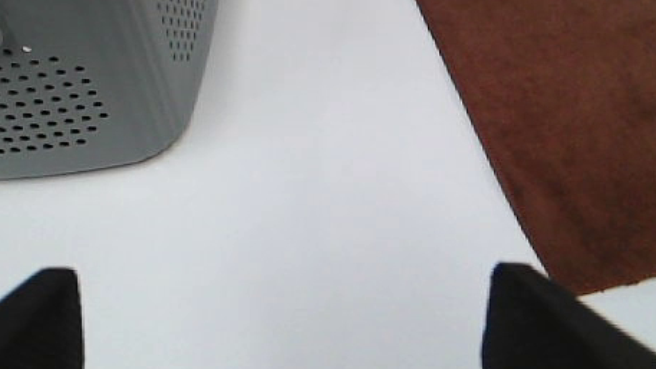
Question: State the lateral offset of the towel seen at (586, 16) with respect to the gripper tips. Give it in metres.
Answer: About 0.178 metres to the right.

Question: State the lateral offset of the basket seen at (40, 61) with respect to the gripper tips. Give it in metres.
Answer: About 0.107 metres to the left.

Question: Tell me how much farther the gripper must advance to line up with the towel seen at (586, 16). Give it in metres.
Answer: About 0.298 metres along the axis.

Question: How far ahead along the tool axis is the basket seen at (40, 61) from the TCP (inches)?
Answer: Roughly 8.5 inches.

